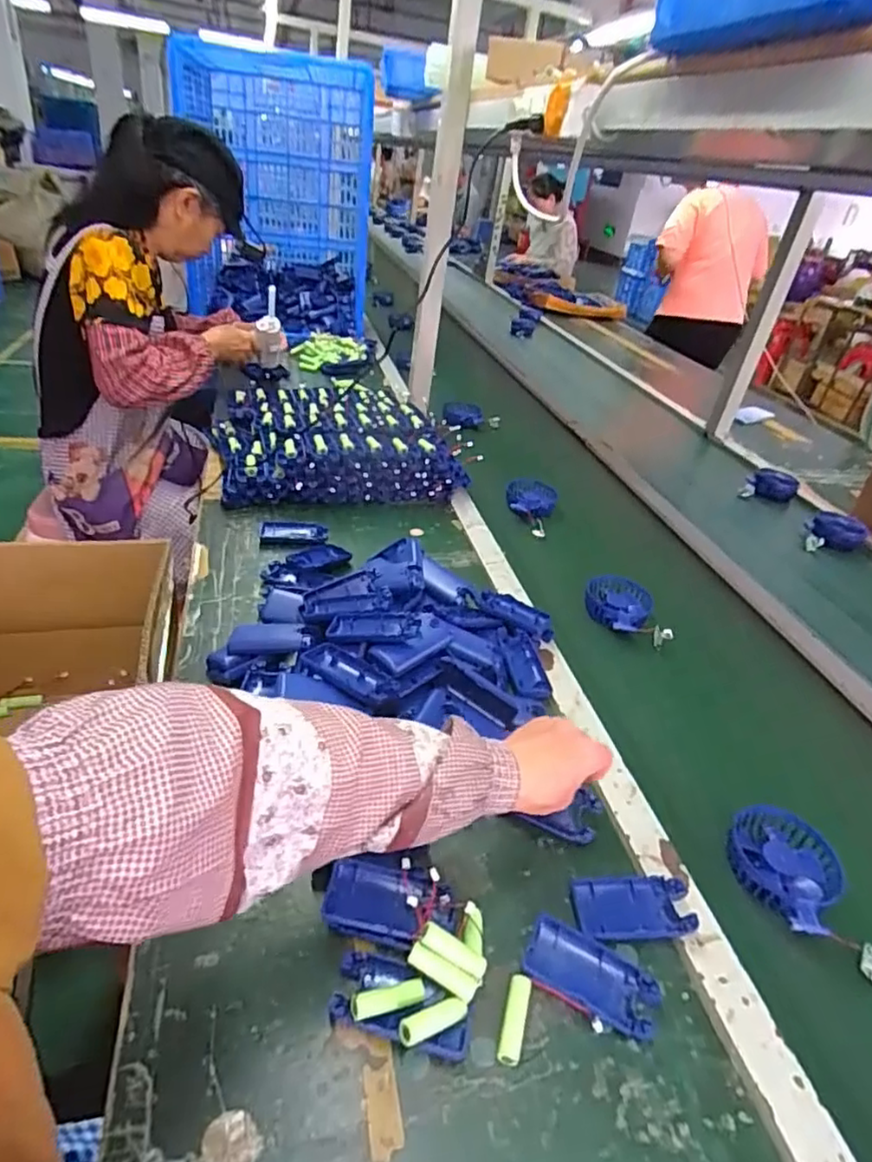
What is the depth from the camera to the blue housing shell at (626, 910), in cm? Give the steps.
Opposite edges: (575, 920), (696, 915)
Actual span across the view ≈ 9.8 cm
Span in the image = sqrt((696 - 575)^2 + (920 - 915)^2) = 121 px
Focal length ≈ 620 px
Distance from the camera = focal length * actual span / span in the image = 620 * 9.8 / 121 = 50.2 cm
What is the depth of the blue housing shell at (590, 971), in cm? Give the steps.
Opposite edges: (527, 942), (653, 1023)
Actual span across the view ≈ 11.0 cm
Span in the image = sqrt((653 - 527)^2 + (1023 - 942)^2) = 150 px
Distance from the camera = focal length * actual span / span in the image = 620 * 11.0 / 150 = 45.5 cm
